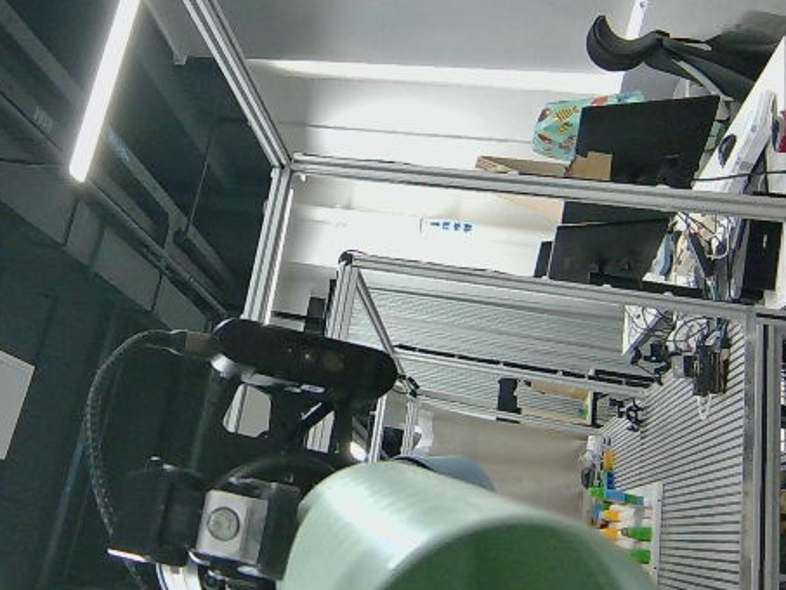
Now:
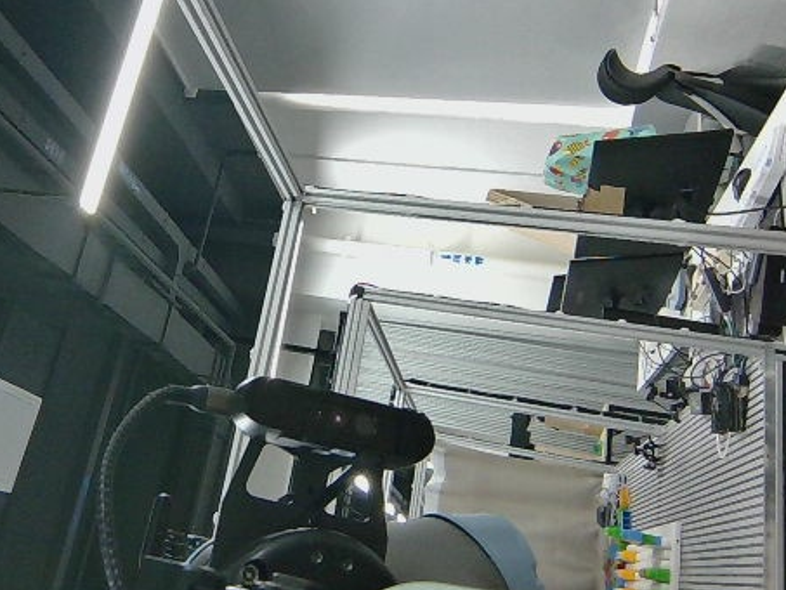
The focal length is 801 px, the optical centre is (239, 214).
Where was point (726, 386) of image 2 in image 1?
[707, 349]
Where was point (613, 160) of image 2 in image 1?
[600, 126]
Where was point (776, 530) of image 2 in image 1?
[754, 488]
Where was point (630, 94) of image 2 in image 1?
[619, 61]
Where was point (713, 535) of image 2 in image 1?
[694, 494]
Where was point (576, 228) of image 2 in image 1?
[563, 194]
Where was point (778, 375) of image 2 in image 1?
[758, 338]
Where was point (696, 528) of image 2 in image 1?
[677, 487]
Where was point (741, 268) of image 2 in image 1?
[725, 233]
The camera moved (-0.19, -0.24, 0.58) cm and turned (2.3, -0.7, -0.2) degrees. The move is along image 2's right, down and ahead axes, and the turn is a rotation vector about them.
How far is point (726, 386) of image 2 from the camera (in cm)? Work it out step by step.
Match in image 1: (707, 349)
Lens distortion: small
Without the rotation = (707, 349) rotated by (-2.3, 0.7, 0.2) degrees = (723, 385)
Parallax in x = 723 − 726 = -3 px, too small to triangulate
Estimated depth ≈ 193.0 cm
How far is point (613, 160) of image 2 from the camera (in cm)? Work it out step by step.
Match in image 1: (600, 126)
Lens distortion: small
Without the rotation = (600, 126) rotated by (-2.3, 0.7, 0.2) degrees = (611, 159)
Parallax in x = 611 − 613 = -2 px, too small to triangulate
Estimated depth ≈ 211.8 cm
